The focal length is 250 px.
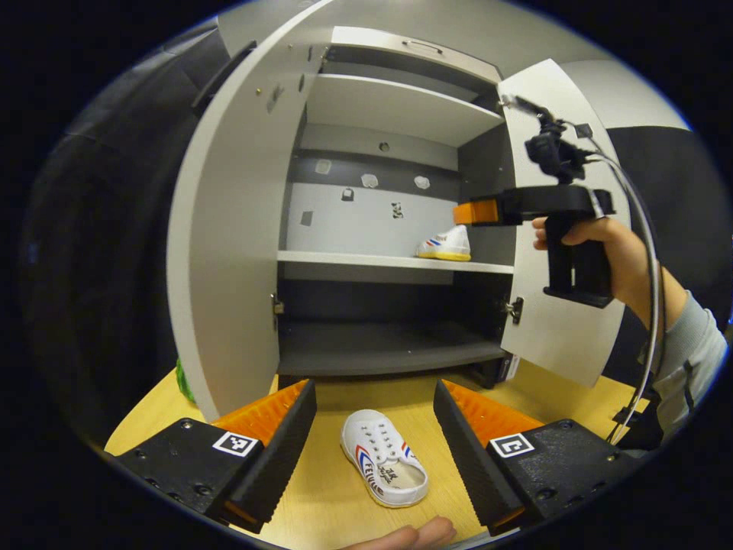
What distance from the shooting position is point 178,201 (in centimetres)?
8.7

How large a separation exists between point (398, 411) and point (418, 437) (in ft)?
0.262

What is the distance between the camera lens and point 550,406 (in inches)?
12.67

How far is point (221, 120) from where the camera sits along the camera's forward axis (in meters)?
0.087

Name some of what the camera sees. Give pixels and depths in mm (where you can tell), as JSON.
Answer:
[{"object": "cable", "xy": [654, 290]}, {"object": "white shoe", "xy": [384, 467]}, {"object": "cabinet", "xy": [376, 229], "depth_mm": 615}]

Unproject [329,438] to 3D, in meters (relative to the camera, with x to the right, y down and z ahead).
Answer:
(-0.060, 0.283, 0.292)

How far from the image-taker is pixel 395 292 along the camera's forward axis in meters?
0.622

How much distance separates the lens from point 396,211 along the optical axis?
0.615 m

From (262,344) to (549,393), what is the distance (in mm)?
581

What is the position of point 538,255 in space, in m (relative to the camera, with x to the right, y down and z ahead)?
(0.307, -0.040, 0.357)

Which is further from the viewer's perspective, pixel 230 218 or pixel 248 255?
pixel 248 255

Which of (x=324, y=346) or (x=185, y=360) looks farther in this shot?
(x=324, y=346)

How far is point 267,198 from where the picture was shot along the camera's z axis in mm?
239

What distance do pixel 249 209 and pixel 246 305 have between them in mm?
94

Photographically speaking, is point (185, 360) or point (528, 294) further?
point (528, 294)

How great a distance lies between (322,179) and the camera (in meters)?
0.560

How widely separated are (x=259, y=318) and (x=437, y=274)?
512mm

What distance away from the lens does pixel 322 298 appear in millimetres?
585
